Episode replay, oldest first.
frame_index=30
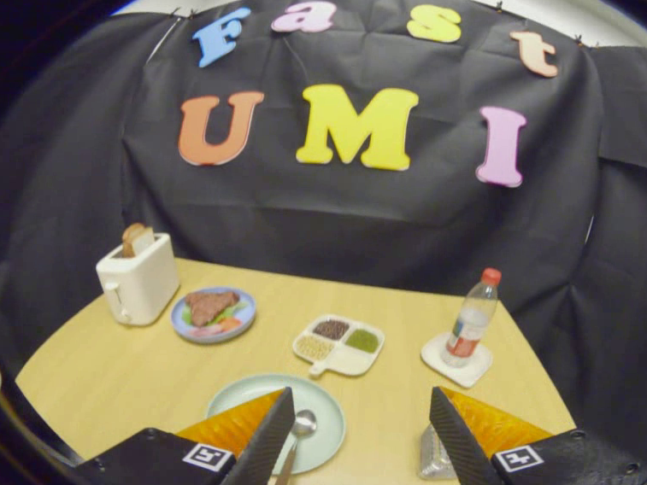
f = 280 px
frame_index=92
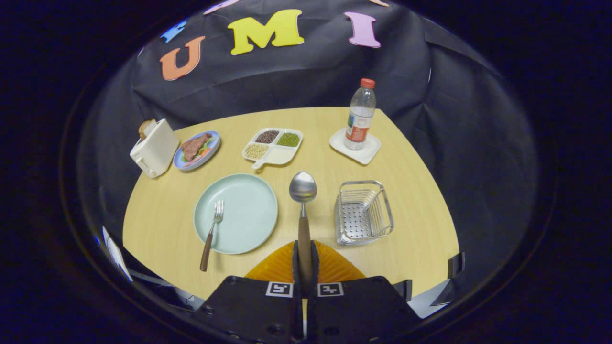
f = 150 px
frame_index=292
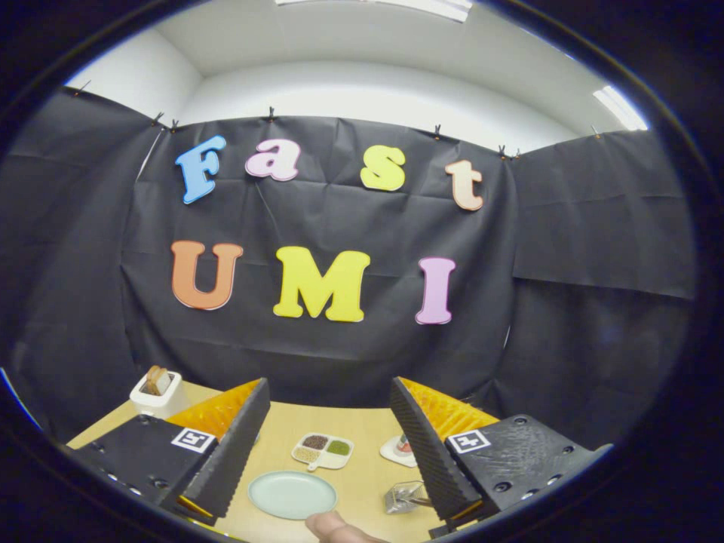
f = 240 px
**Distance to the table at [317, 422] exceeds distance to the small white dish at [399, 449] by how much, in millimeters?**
163 mm

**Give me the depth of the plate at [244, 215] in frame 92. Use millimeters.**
303 mm

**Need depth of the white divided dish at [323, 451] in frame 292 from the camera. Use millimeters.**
487 mm

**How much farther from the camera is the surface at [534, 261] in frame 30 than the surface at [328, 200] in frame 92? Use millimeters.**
397 mm

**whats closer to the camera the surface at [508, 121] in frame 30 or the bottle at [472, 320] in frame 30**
the bottle at [472, 320] in frame 30

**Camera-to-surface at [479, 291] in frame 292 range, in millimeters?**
953 mm

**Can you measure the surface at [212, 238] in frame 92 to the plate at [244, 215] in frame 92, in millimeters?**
97 mm

